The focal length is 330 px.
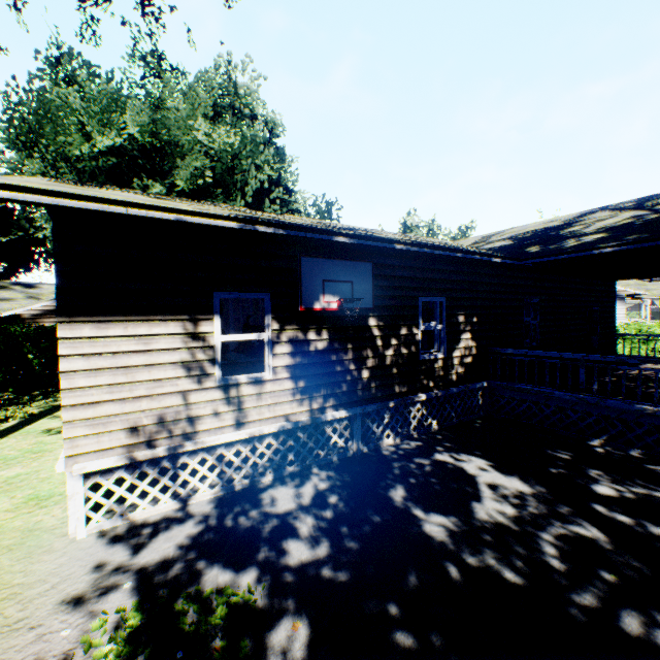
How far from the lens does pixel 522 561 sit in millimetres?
4121

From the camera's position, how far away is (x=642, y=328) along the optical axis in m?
20.2

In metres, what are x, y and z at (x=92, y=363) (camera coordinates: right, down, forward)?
(-3.42, 0.48, 4.75)

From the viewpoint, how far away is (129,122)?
66.6ft

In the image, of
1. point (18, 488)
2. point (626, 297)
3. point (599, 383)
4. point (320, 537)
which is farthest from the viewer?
point (626, 297)

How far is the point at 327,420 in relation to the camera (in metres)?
7.02

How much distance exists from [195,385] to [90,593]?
2.76 m

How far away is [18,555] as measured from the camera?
441 centimetres

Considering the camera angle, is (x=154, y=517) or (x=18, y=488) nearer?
(x=154, y=517)

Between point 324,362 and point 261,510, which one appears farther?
point 324,362

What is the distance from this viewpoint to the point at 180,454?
18.1 ft

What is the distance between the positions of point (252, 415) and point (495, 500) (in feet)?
14.4

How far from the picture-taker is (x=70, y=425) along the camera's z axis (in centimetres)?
464

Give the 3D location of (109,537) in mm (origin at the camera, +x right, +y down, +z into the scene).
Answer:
(-3154, 2976, 4727)

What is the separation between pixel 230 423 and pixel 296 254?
338cm

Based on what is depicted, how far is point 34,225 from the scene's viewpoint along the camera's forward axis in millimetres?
39969

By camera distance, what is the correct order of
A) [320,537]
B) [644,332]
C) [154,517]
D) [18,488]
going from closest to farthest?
[320,537] → [154,517] → [18,488] → [644,332]

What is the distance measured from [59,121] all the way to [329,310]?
25.1m

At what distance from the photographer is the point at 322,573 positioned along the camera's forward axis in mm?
3988

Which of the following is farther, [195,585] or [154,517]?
[154,517]

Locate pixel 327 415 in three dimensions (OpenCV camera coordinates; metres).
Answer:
(-0.05, 1.75, 6.80)

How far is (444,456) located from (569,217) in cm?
1028

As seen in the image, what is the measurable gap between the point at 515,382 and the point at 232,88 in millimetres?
37926
